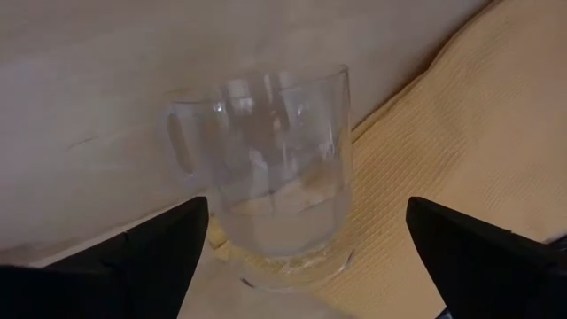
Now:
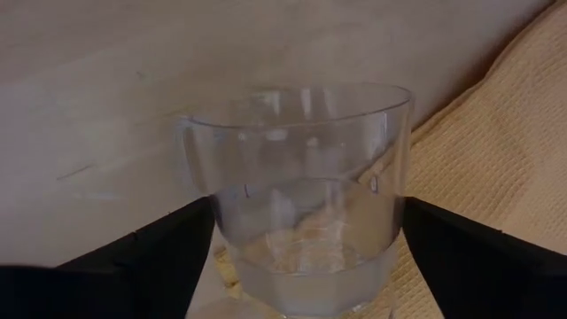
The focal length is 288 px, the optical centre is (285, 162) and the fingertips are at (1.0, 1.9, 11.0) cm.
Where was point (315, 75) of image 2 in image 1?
[290, 65]
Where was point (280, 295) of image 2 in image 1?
[256, 236]
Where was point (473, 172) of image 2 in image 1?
[421, 146]
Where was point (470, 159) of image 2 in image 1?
[419, 136]
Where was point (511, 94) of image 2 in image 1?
[450, 82]
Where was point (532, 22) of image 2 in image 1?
[463, 26]
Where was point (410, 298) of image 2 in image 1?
[370, 235]
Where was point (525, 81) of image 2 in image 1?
[460, 72]
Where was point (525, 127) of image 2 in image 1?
[461, 109]
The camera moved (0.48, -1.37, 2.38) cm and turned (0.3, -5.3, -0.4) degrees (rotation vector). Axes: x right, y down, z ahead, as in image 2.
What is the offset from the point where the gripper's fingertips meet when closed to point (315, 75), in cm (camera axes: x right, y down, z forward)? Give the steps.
Same point in image 1: (290, 65)
Lens distortion: small
Without the rotation = (290, 65) rotated by (-0.3, 5.3, 0.4) degrees = (317, 66)
Disparity in y = 66 - 75 = -9 px, too small to triangulate
Depth ~ 13.4 cm
Right of the camera = (x - centre x) * depth / focal length = (315 - 285) * 13.4 / 288 = 1.4 cm
Down from the camera = (y - centre y) * depth / focal length = (75 - 162) * 13.4 / 288 = -4.0 cm
From the fingertips = (right, down, depth) - fingertips = (1.4, -4.0, 13.4) - (1.0, 1.9, 11.0) = (0.4, -5.9, 2.4) cm
Would closing now pinch that exact spot? no
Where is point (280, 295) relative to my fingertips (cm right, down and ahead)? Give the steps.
Same point in image 1: (256, 236)
Lens distortion: small
Without the rotation = (256, 236) rotated by (-0.3, 5.3, 0.4) degrees = (282, 237)
Disparity in y = 237 - 295 = -58 px
Pixels from centre = 237 - 162 = 75 px
Depth = (focal length * move down - pixels from centre * move ahead) / disparity = (288 * (-1.37) - 75 * 2.38) / (-58) = (-394.56 - 178.5) / (-58) = -573.06 / (-58) = 9.9 cm
Right of the camera = (x - centre x) * depth / focal length = (280 - 285) * 9.9 / 288 = -0.2 cm
Down from the camera = (y - centre y) * depth / focal length = (295 - 162) * 9.9 / 288 = 4.6 cm
From the fingertips = (right, down, depth) - fingertips = (-0.2, 4.6, 9.9) - (1.0, 1.9, 11.0) = (-1.2, 2.7, -1.1) cm
Would closing now pinch that exact spot? no
